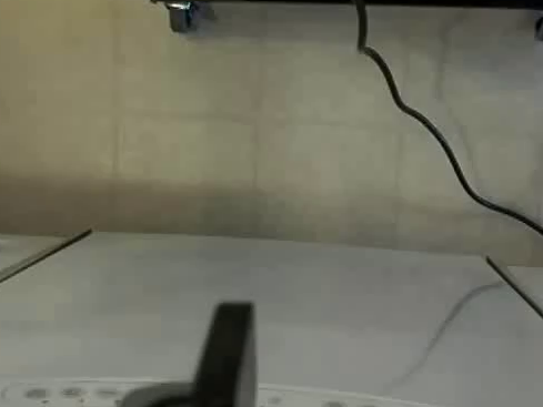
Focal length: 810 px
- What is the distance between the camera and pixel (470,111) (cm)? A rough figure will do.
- around 118cm
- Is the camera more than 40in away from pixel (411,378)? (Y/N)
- N
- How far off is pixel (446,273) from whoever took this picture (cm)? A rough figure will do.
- around 102cm
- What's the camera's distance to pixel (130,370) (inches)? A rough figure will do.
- around 24in
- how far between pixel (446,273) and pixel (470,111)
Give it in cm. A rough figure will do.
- around 28cm
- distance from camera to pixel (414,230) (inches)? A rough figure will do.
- around 48in
